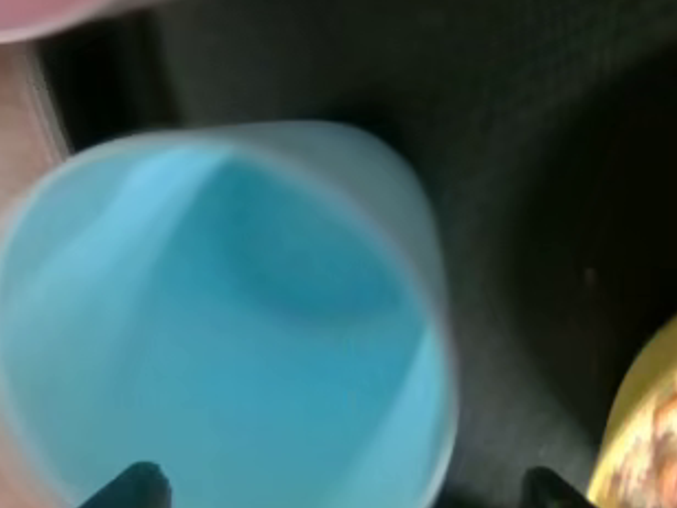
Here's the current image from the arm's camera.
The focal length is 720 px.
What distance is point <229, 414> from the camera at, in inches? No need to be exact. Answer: 6
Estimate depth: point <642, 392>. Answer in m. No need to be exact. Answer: 0.14
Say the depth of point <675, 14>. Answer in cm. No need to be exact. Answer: 15
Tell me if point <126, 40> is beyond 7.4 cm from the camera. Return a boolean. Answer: True
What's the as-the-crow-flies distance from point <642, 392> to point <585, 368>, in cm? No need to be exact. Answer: 4
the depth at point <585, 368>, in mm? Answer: 185
